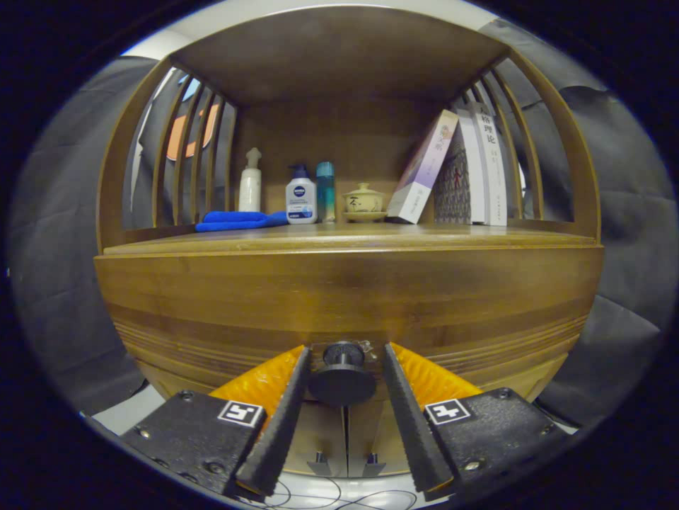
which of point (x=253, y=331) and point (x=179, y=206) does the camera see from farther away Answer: Point (x=179, y=206)
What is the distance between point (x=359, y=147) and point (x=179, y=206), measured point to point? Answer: 382 mm
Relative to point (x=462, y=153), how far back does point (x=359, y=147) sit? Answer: 148 mm
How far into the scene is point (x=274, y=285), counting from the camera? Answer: 134 mm
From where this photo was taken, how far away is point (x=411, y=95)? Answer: 389 mm
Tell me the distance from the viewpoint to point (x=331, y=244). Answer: 133 mm
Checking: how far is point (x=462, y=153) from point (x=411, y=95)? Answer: 265 mm
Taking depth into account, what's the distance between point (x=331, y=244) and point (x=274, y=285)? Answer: 45 mm
